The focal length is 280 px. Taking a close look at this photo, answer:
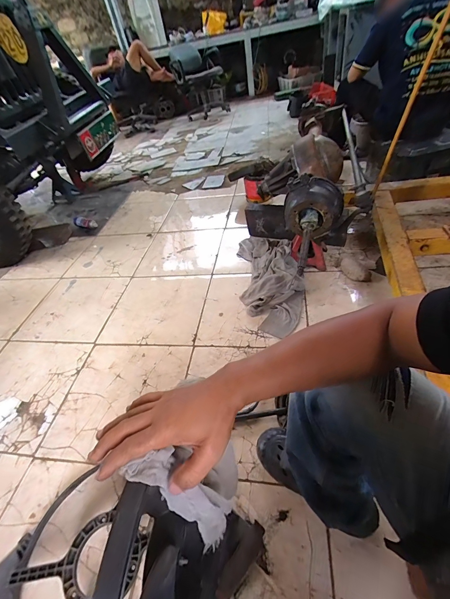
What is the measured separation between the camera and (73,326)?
118.1cm

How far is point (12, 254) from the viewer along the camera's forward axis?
4.796ft

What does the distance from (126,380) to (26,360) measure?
0.43 m

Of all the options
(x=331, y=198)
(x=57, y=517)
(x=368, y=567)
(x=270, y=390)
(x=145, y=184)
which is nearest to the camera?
(x=270, y=390)

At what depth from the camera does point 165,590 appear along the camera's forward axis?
335 mm

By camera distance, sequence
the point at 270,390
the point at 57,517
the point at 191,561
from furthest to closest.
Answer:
the point at 57,517, the point at 191,561, the point at 270,390

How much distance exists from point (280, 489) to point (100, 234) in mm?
1593

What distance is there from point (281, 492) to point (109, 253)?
52.92 inches

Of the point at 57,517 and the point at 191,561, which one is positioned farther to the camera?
the point at 57,517

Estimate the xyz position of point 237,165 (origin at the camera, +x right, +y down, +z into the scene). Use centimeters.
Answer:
(9.1, -100.3, 213.5)

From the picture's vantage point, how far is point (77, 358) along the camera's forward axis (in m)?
1.06

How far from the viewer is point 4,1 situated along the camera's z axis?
128.1 centimetres

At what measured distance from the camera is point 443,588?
30.2 centimetres

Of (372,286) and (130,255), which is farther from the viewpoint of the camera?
(130,255)

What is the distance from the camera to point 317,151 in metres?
1.09

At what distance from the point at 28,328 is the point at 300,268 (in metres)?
1.12

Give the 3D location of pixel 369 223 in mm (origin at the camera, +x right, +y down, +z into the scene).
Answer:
(648, -341, 1278)

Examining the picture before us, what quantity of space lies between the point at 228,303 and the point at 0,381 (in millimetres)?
880

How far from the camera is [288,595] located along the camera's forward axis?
553 mm

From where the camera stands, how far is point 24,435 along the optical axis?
0.88 meters

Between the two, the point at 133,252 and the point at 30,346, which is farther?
the point at 133,252

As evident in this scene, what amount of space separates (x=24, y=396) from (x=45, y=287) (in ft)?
1.93

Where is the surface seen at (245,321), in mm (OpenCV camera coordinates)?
(77, 84, 1069)
